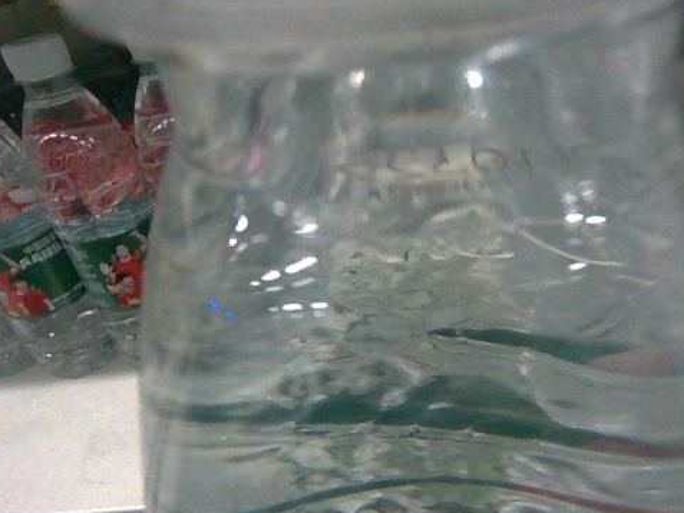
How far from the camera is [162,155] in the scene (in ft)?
1.128

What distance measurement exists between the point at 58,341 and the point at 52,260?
0.064 m

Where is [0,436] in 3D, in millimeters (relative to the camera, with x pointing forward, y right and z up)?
(387, -229, -121)

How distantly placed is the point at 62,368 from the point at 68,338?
1.18 inches

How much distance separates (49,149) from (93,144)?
0.024 meters

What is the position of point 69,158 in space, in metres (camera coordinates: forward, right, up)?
(0.333, -0.154, 0.055)

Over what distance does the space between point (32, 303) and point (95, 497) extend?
13.5 centimetres

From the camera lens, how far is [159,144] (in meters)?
0.340

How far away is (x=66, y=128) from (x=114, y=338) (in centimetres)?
15.7

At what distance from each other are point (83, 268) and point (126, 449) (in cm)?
11.7

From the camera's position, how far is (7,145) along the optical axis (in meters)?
0.350

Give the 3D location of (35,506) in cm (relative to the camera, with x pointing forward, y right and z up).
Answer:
(33.2, -17.9, -14.6)

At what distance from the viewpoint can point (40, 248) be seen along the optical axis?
37.0 cm

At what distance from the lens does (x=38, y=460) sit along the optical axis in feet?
1.188

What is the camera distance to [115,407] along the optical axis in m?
0.392

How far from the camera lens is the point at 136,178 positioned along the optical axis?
0.350 m

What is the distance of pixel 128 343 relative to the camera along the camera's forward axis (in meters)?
0.400

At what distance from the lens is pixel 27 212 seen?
359 mm
